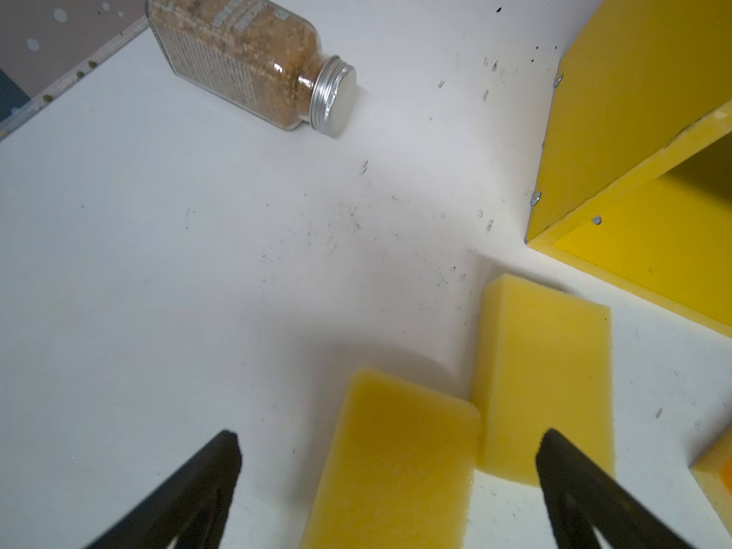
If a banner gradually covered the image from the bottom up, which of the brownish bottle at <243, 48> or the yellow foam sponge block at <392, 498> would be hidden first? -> the yellow foam sponge block
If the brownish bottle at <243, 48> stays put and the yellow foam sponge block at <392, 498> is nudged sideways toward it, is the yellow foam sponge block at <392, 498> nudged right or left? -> left
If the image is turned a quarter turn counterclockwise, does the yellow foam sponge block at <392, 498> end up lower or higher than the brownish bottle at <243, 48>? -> higher
